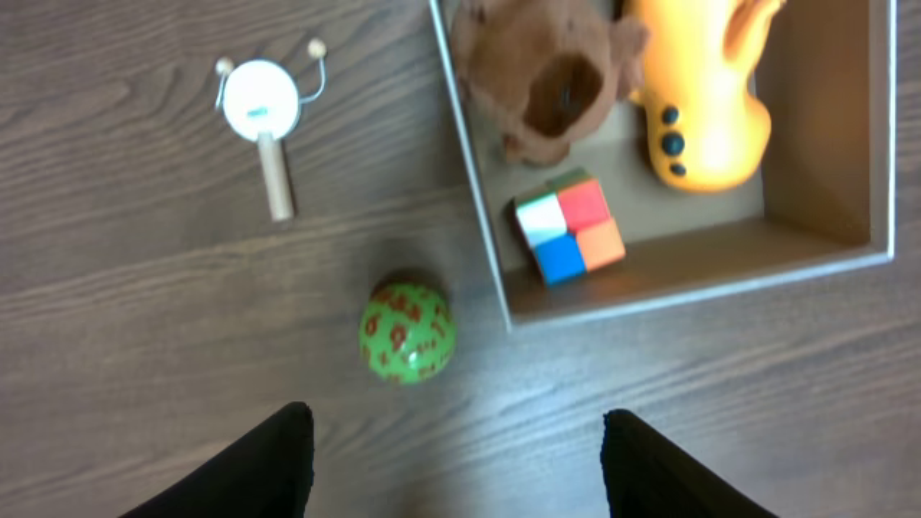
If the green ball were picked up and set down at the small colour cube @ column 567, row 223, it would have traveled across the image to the right.
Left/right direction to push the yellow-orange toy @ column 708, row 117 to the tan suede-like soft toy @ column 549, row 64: left.
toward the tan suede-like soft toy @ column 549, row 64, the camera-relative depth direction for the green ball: closer
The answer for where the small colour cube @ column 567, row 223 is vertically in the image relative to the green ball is up.
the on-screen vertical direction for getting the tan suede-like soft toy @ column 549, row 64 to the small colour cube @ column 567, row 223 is down
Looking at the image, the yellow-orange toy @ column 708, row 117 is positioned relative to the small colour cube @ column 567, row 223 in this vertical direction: up.
